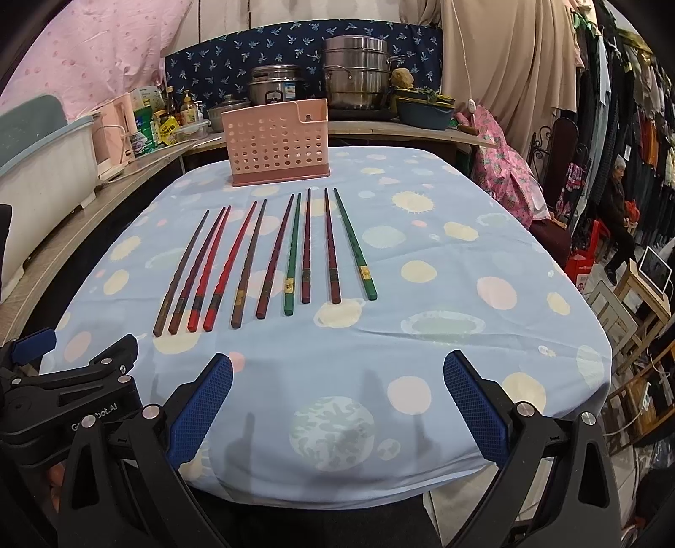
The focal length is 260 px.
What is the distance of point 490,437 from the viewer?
6.4 cm

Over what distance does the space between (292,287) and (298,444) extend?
0.136m

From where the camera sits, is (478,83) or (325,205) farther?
(478,83)

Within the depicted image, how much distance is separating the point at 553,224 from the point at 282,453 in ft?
4.432

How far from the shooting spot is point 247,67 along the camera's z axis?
2.984 feet

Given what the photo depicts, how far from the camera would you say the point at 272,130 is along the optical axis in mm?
382

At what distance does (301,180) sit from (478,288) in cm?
35.0

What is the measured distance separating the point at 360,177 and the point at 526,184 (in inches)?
35.66

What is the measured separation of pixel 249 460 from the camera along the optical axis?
12.7 cm

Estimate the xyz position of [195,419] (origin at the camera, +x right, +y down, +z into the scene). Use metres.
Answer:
(-0.050, 0.048, 0.072)

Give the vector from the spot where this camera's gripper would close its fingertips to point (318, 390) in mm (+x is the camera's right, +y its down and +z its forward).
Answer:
(-15, 35, 36)

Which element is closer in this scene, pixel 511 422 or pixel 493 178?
pixel 511 422

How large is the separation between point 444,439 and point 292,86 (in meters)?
1.169

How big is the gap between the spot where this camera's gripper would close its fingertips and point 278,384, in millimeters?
67

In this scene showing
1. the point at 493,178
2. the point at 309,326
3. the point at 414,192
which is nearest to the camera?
the point at 309,326

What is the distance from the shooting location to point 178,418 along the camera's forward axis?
6.3cm

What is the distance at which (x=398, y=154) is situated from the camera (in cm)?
58.1

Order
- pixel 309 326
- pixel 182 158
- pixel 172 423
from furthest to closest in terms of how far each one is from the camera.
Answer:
pixel 182 158
pixel 309 326
pixel 172 423

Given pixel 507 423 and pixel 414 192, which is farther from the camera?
pixel 414 192

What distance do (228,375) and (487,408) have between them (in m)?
0.106

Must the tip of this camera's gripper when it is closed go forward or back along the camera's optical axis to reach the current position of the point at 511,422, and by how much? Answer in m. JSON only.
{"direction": "back", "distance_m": 0.069}

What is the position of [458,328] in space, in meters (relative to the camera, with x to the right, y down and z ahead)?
(0.099, 0.037, 0.198)

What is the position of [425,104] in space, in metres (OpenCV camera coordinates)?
(0.303, -0.631, 0.730)

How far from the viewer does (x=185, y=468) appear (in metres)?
0.116

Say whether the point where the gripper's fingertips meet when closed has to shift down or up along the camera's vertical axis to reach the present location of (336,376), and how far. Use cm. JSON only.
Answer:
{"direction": "down", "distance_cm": 2.8}

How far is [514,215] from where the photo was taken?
905 mm

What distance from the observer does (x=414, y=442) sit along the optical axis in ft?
0.441
